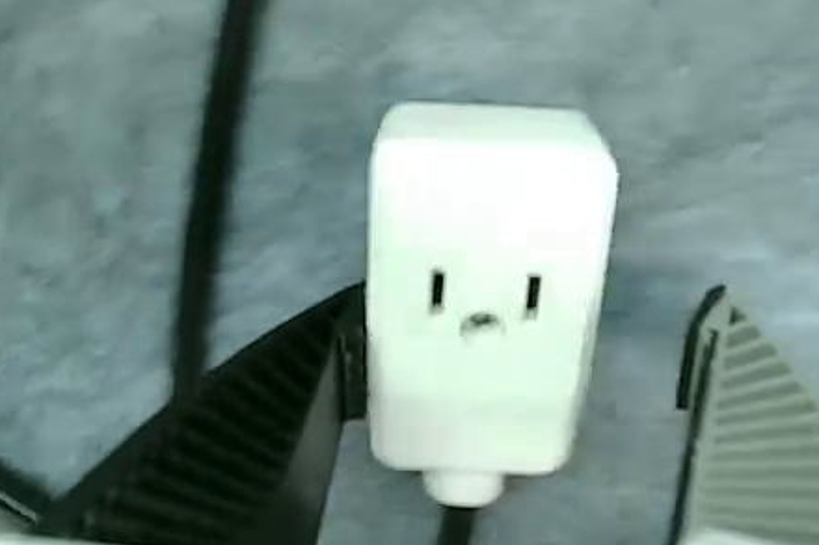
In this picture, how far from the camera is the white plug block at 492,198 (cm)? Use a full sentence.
The depth of the white plug block at 492,198 is 10.6 centimetres.
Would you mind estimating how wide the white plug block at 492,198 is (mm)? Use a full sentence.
The white plug block at 492,198 measures 30 millimetres across.
